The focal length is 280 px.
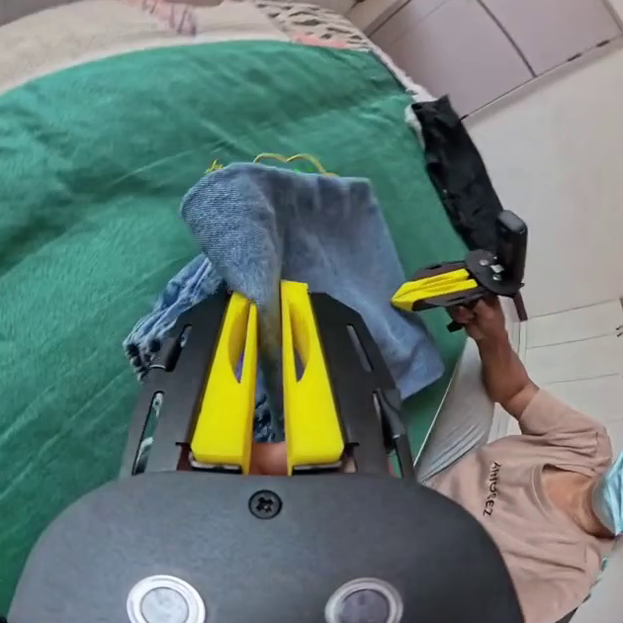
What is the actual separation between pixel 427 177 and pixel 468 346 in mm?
511

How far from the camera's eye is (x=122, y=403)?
0.742ft

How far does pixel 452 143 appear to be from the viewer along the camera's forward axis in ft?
2.66

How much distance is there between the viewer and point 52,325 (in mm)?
195

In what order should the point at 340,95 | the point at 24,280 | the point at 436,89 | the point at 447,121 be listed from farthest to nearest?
the point at 436,89, the point at 447,121, the point at 340,95, the point at 24,280

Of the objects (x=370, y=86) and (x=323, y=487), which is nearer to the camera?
(x=323, y=487)

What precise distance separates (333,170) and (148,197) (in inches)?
13.24

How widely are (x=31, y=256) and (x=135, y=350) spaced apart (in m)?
0.16

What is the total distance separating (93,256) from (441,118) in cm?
102.5

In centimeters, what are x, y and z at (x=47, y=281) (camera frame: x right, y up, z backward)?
(-26.3, 2.6, -19.7)

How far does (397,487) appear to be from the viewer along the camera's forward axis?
0.180 ft

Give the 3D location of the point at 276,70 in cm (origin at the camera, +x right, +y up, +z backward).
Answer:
(-5.5, 48.0, -42.5)

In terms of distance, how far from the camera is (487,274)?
1.262ft

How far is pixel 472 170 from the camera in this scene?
874 mm

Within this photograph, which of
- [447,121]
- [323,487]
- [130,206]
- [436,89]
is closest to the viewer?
[323,487]

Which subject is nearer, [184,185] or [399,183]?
[184,185]

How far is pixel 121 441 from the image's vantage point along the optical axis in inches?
8.62

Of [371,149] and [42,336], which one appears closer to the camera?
[42,336]

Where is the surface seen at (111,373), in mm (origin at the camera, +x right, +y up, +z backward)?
(-194, -65, -225)

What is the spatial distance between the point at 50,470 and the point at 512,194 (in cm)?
349.9

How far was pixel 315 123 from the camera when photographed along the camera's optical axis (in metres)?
0.48

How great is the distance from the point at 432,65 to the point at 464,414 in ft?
9.34

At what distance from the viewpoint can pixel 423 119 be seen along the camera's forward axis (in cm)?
69.8
